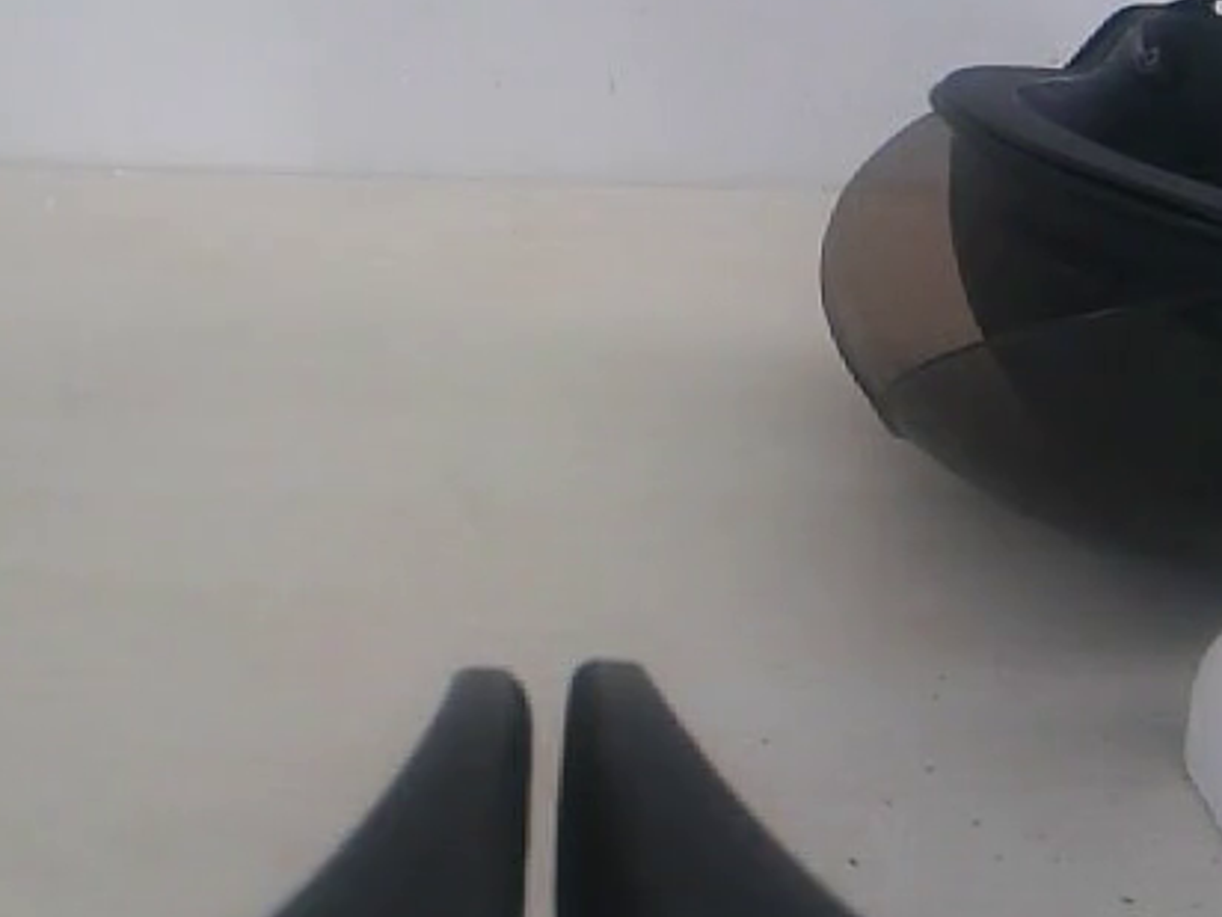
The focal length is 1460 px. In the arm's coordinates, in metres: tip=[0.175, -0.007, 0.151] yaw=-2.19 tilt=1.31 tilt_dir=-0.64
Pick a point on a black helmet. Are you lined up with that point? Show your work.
Black helmet: pixel (1181, 295)
Going straight down, the gripper lands: below the picture
Gap right in the picture: about 0.146 m
Gap up in the picture: about 0.214 m
Picture right, in the arm's axes = (cos(yaw), sin(yaw)) = (cos(-2.19), sin(-2.19)) = (-0.580, -0.814)
Picture up, in the arm's axes = (-sin(yaw), cos(yaw)) = (0.814, -0.580)
Move = gap right * picture right + gap up * picture up = 0.146 * (-0.580, -0.814) + 0.214 * (0.814, -0.580) = (0.090, -0.243) m
Goal = tip + move = (0.175, -0.007) + (0.090, -0.243) = (0.265, -0.250) m
Length of the move = sqrt(0.090^2 + (-0.243)^2) = 0.259 m
Lined up (within 0.02 m)? 0.259 >= 0.02, so no
